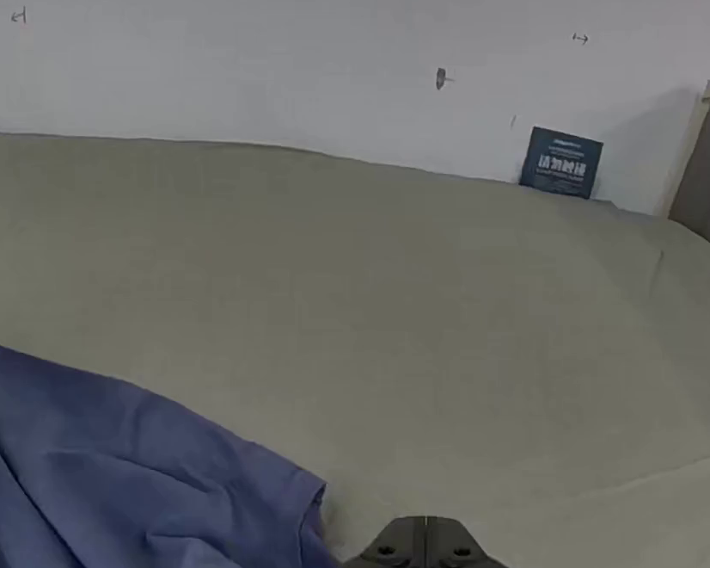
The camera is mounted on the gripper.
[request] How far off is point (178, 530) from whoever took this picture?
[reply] About 9.8 in
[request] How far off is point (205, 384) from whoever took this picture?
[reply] About 14.9 in
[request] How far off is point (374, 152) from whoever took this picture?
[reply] About 40.2 in
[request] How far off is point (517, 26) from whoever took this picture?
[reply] About 34.1 in
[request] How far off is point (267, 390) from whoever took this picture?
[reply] About 15.1 in
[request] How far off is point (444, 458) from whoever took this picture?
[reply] About 13.4 in
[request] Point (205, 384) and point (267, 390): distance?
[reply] About 2.0 in
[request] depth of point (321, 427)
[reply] About 14.0 in
